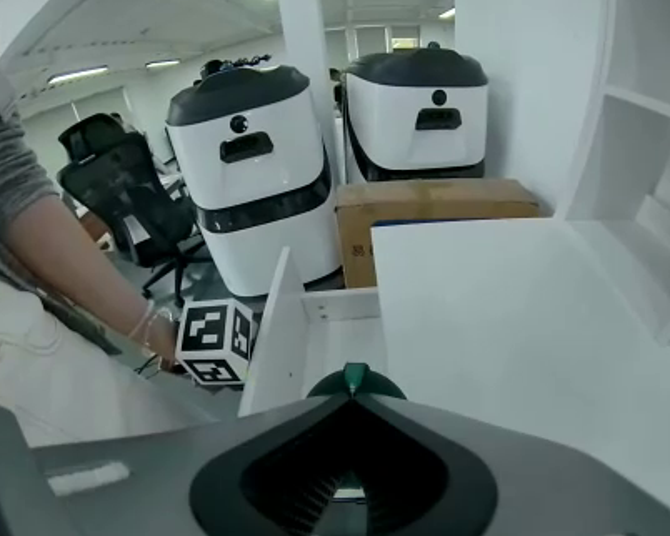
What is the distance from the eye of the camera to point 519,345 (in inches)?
8.81

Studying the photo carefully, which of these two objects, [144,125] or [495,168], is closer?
[495,168]

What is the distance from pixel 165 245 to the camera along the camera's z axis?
50.29 inches

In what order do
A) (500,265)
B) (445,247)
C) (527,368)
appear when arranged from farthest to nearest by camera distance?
(445,247)
(500,265)
(527,368)

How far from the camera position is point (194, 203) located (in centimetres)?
85.8

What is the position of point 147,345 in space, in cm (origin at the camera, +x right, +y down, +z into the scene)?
(-21.3, 8.6, 24.6)

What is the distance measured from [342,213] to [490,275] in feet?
1.50

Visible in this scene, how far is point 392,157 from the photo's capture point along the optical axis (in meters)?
0.83

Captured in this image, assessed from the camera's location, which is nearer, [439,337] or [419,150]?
[439,337]

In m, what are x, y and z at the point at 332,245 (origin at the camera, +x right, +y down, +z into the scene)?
(-0.011, -0.093, 1.032)

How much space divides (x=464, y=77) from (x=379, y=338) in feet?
2.85

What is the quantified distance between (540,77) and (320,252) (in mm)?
1025

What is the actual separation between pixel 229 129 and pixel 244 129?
0.04 m

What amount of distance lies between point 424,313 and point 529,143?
0.87 m

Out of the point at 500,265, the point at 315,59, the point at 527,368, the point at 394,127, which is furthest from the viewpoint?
the point at 315,59

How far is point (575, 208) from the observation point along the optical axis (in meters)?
0.33

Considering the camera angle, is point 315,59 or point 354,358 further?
point 315,59

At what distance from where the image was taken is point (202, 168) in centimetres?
74.4

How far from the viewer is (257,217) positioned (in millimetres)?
877

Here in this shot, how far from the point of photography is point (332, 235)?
1013 mm

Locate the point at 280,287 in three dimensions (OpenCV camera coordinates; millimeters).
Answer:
(-83, 29, 381)

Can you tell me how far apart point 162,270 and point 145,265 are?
30.0 cm

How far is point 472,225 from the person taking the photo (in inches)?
15.53
